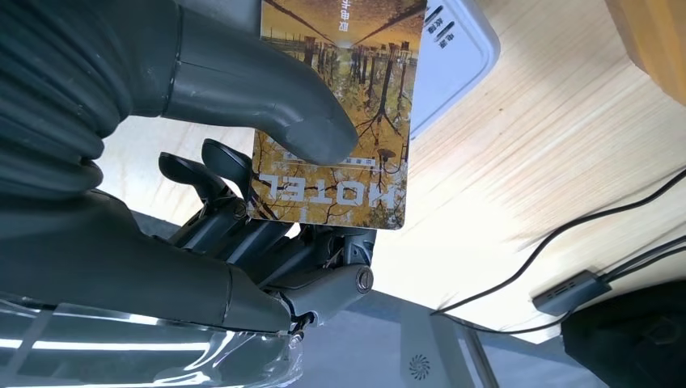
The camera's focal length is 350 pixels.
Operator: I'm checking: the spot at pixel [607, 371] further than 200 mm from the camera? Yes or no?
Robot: yes
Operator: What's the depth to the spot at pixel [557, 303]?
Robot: 392 mm
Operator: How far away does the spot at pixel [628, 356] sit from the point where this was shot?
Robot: 404 mm
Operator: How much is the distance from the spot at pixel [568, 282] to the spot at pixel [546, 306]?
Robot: 39 mm
